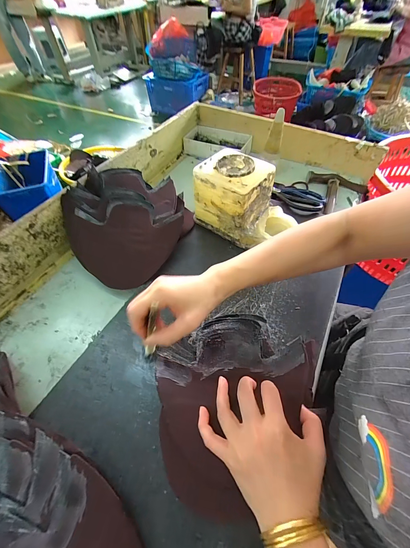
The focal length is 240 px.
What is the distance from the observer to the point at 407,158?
765 mm

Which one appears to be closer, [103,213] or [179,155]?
[103,213]

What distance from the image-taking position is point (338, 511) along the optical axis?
0.313 meters

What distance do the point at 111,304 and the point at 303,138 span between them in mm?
633

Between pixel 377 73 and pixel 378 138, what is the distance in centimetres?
51.1

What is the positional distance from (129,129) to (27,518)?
2731 mm

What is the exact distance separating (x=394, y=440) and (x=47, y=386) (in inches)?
16.12

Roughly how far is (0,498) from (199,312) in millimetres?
264

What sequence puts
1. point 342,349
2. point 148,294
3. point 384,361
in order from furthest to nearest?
point 342,349
point 148,294
point 384,361

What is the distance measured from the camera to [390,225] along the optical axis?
0.268 meters

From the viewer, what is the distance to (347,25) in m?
1.847

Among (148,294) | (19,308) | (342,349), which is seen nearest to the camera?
(148,294)

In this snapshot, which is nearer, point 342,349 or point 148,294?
point 148,294

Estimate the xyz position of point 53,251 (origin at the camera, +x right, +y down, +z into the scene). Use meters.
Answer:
(-0.302, -0.045, 0.473)

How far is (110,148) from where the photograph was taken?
5.300ft

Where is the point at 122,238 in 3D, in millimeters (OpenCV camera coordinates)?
(-151, -65, 433)

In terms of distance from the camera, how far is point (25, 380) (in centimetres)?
35.0

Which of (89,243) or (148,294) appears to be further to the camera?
(89,243)

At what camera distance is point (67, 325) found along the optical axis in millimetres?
401

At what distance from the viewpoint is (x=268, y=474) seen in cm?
21.6

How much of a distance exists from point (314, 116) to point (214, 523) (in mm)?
2586

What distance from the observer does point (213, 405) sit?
0.284 meters

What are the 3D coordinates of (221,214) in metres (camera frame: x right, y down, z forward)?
(0.030, -0.109, 0.434)
